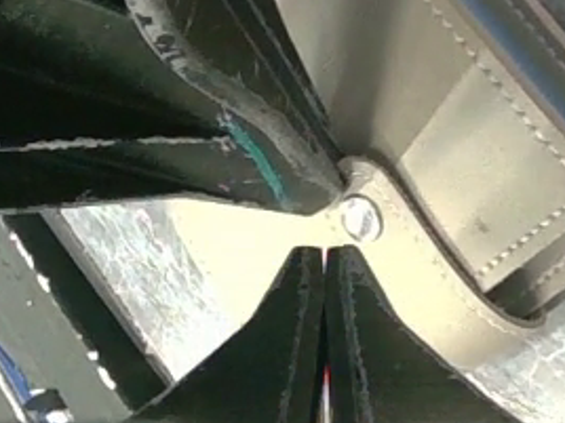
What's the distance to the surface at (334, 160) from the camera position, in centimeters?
16.7 centimeters

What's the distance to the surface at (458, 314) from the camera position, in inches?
6.8 inches

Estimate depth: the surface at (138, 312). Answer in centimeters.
29.3 centimeters

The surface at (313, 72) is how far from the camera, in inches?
7.0 inches

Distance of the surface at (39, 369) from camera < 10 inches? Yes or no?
no

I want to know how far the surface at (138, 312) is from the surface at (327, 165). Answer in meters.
0.146 meters

